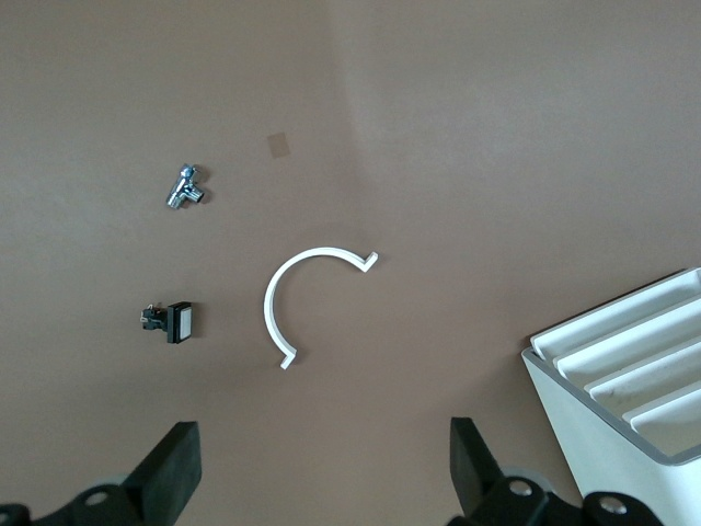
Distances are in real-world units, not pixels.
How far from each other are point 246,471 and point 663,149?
734mm

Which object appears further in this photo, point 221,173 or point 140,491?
point 221,173

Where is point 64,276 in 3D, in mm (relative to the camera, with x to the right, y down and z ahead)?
(-392, 12, 570)

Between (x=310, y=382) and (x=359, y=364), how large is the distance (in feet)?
0.245

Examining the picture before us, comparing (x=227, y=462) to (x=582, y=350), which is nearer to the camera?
(x=582, y=350)

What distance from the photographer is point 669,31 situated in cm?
54.6

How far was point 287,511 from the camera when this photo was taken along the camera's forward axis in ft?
2.049

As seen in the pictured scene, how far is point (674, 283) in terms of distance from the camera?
1.883 feet

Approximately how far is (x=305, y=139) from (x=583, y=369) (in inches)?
17.87

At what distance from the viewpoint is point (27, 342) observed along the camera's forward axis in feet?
1.904

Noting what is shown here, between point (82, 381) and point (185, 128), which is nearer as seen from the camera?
point (185, 128)

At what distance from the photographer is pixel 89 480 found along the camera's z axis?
0.610 meters

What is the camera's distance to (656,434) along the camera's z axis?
0.372 meters

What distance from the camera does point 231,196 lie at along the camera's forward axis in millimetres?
561

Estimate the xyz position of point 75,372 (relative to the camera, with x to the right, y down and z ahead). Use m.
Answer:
(-0.390, 0.146, 0.588)

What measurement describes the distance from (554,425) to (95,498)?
623 mm

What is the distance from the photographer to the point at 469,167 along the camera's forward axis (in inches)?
22.19

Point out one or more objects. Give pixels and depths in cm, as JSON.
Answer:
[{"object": "white curved strip", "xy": [268, 312], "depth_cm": 56.9}]
